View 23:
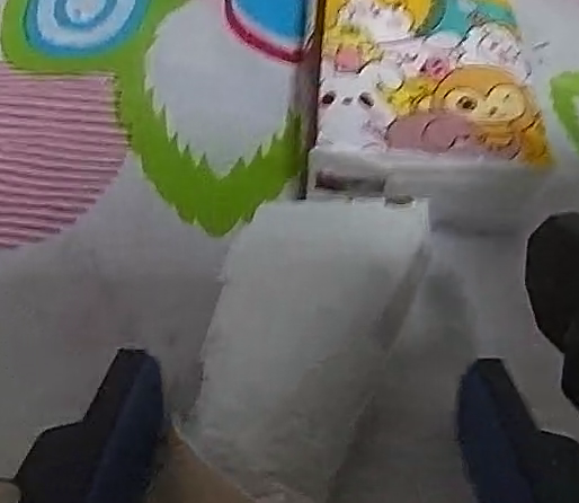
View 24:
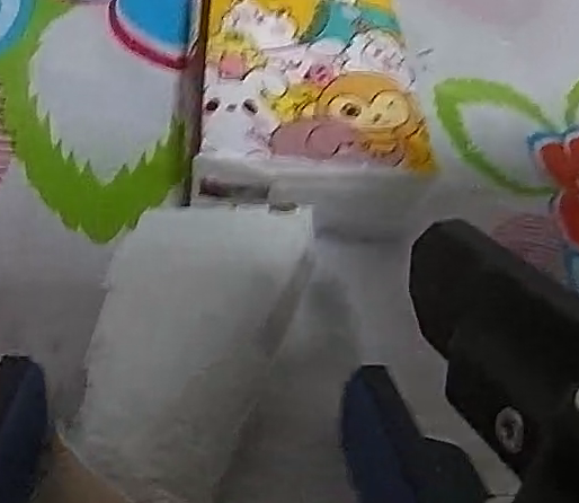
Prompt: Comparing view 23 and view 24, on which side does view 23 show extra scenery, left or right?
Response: left

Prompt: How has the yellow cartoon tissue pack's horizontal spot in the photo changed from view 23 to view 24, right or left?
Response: left

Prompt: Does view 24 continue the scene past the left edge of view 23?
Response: no

